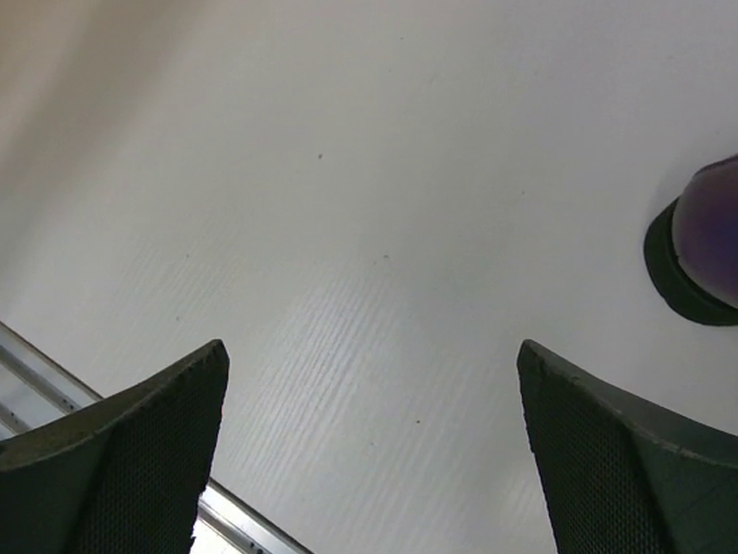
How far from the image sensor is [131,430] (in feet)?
0.30

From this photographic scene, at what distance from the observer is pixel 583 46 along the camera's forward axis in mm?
324

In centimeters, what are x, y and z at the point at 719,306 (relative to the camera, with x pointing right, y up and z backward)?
(16.9, -1.4, -24.9)

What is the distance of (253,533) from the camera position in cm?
30.1

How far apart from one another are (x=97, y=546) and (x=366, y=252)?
0.25 meters

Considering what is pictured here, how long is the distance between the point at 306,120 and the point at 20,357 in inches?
9.98

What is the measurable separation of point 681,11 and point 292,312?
301 mm

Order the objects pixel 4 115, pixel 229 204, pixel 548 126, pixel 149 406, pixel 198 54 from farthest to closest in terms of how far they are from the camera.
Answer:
pixel 4 115 → pixel 198 54 → pixel 229 204 → pixel 548 126 → pixel 149 406

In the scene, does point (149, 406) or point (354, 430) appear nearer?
point (149, 406)

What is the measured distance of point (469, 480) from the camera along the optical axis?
283 millimetres

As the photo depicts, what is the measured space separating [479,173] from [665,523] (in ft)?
0.88

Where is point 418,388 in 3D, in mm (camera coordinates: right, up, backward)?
(28, -63, -299)

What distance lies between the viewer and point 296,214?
0.34 metres

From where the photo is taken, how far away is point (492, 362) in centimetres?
29.4

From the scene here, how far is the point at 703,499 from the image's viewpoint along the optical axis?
0.207 feet

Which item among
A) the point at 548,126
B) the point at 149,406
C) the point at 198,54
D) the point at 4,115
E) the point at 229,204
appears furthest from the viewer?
the point at 4,115

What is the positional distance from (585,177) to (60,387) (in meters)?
0.36

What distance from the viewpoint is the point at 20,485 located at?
64 mm

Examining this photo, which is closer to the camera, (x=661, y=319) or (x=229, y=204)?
(x=661, y=319)

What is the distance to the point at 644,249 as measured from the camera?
0.951ft

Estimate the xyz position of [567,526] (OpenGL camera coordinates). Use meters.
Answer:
(0.042, -0.053, -0.110)

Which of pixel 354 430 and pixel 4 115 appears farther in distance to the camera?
pixel 4 115

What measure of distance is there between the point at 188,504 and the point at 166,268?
0.847ft
